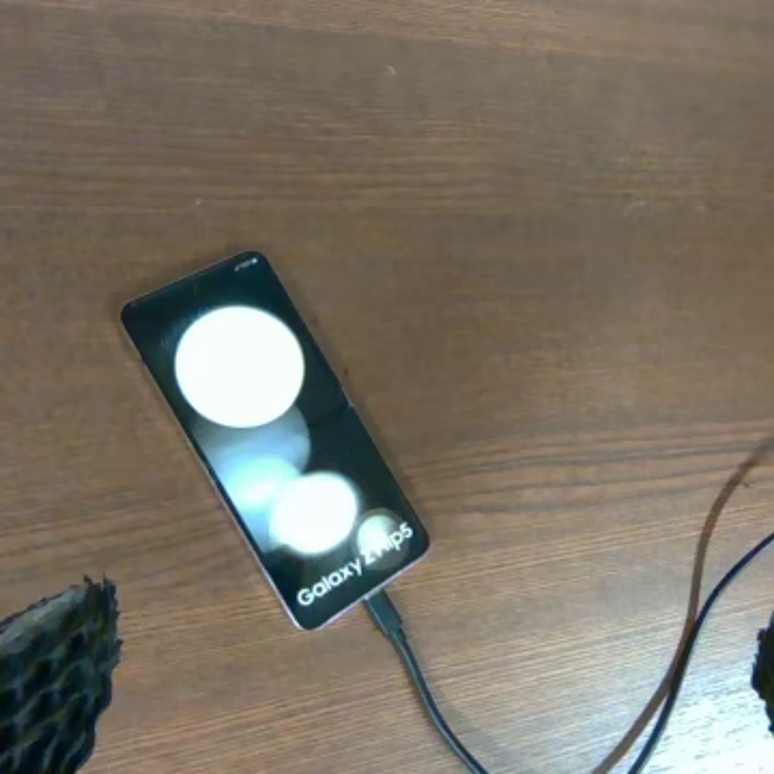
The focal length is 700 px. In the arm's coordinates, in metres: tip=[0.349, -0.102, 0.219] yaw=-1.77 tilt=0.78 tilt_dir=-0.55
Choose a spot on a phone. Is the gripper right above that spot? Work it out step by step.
Phone: at (325, 517)
Spot straight below the gripper: (282, 595)
Offset right in the image ≈ 0.018 m
Offset up in the image ≈ 0.034 m
Image right, in the arm's axes = (cos(yaw), sin(yaw)) = (cos(-1.77), sin(-1.77)) = (-0.198, -0.980)
Image up, in the arm's axes = (-sin(yaw), cos(yaw)) = (0.980, -0.198)
Move = offset right · image right + offset up · image up = 0.018 · (-0.198, -0.980) + 0.034 · (0.980, -0.198) = (0.030, -0.024) m
New position = tip + move = (0.349, -0.102) + (0.030, -0.024) = (0.379, -0.126) m
Length of the move = √(0.030² + (-0.024)²) = 0.038 m
Lined up (within 0.02 m)? 0.038 ≥ 0.02, so no
